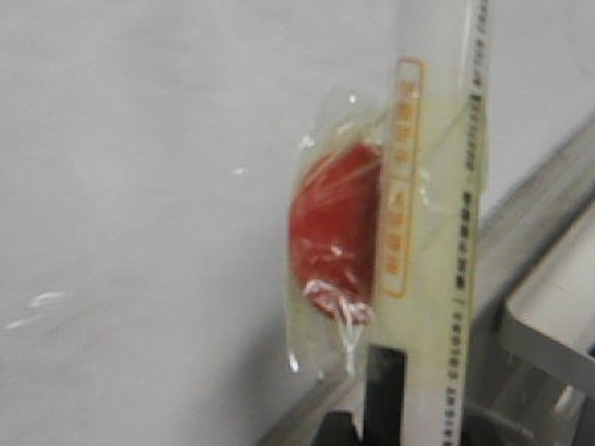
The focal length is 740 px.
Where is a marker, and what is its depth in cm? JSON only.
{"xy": [433, 162], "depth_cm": 9.9}
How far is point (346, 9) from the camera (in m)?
0.20
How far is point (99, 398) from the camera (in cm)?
13.9
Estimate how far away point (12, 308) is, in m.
0.13
